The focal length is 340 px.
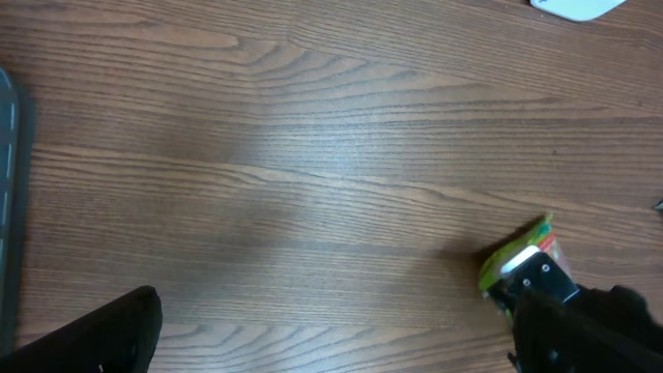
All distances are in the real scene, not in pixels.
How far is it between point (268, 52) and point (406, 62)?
0.475 ft

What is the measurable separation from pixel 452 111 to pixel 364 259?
0.19 meters

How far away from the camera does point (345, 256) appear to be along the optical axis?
36.0 cm

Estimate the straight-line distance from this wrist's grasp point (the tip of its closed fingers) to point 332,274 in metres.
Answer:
0.27

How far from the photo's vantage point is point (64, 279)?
12.17 inches

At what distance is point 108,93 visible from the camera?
0.31 m

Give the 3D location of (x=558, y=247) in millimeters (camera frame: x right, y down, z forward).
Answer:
(273, 72, 403)

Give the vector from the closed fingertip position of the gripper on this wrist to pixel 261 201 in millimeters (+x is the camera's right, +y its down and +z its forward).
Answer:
(-71, -20, 244)

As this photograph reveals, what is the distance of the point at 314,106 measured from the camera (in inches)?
13.51

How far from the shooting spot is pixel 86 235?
31.0 cm

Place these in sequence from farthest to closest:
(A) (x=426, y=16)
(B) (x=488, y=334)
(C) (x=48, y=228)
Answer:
(B) (x=488, y=334)
(A) (x=426, y=16)
(C) (x=48, y=228)

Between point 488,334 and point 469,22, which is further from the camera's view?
point 488,334

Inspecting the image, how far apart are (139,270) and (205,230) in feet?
0.24

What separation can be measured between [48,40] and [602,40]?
1.945 feet

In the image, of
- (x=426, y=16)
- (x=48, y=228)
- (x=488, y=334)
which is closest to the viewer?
(x=48, y=228)

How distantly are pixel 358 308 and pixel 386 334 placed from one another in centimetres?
4.6

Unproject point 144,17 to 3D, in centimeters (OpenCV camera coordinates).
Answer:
(-17.4, -15.8, 30.8)

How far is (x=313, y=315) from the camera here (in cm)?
35.7

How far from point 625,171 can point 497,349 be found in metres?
0.28

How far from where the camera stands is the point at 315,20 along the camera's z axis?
33.8 cm

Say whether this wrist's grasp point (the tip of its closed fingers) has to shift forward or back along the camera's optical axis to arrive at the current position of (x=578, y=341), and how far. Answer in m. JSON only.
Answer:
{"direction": "back", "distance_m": 0.029}

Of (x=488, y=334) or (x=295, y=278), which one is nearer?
(x=295, y=278)

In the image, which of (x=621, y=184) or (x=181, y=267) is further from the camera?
(x=621, y=184)

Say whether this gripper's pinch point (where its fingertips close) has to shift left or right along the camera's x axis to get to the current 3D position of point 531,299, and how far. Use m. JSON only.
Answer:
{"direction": "right", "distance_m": 0.050}

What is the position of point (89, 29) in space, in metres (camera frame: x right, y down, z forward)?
(-0.219, -0.143, 0.300)

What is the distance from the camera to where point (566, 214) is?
41.2cm

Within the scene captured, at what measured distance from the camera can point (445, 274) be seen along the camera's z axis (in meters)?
0.38
